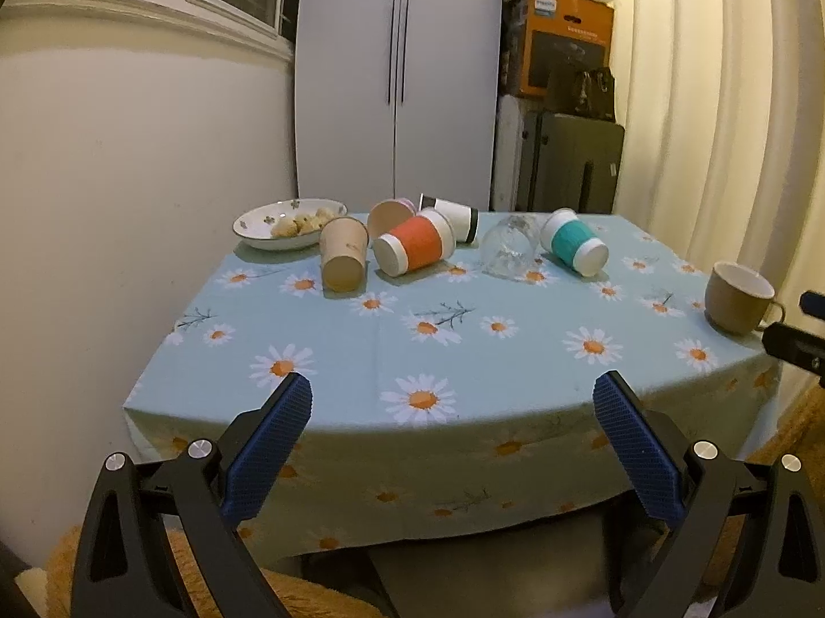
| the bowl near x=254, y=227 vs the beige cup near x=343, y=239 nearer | The beige cup |
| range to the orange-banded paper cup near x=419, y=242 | 44.1 cm |
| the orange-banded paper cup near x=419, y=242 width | 6.2 cm |
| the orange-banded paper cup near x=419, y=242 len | 10.7 cm |
